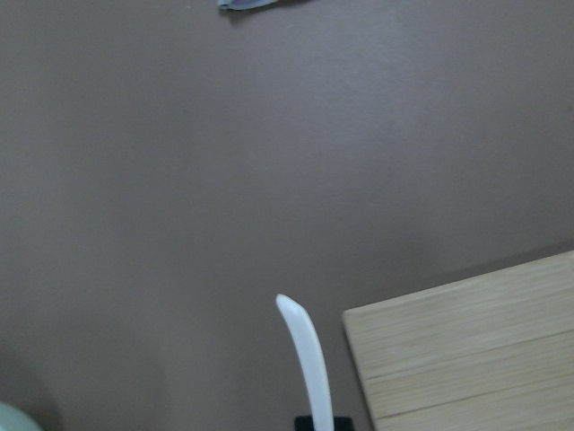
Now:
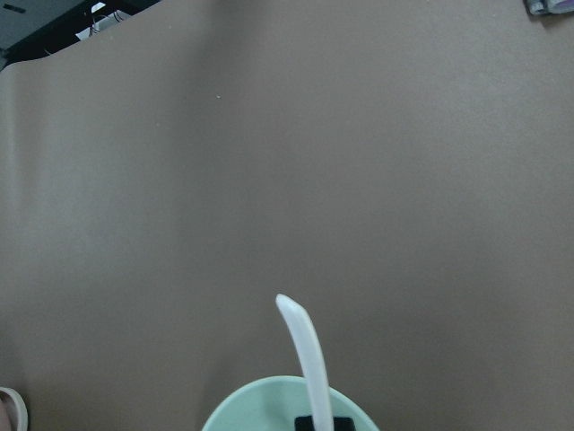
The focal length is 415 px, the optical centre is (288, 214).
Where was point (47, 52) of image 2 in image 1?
out of view
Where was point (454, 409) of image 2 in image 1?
[100, 403]
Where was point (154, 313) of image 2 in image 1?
out of view
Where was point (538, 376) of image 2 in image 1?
[171, 366]
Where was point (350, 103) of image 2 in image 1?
[28, 90]
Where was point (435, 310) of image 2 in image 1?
[91, 309]
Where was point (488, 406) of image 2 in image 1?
[129, 397]
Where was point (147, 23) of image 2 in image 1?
out of view
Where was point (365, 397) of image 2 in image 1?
[26, 399]
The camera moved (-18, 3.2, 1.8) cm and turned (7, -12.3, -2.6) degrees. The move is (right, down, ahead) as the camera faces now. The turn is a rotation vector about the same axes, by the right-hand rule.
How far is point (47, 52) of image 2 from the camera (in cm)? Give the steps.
Match in image 1: out of view, so can't triangulate
Estimated depth ~ 55.9 cm
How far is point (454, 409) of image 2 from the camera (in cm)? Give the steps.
Match in image 1: (100, 403)
Lens distortion: small
Without the rotation = (100, 403) rotated by (-7, 12.3, 2.6) degrees = (182, 444)
Disparity in x = 182 - 454 = -272 px
Pixels from centre = 182 - 288 = -106 px
Depth = (focal length * move right - pixels from centre * move ahead) / disparity = (415 * (-18) - (-106) * 1.8) / (-272) = (-7470 - (-190.8)) / (-272) = -7279.2 / (-272) = 26.8 cm
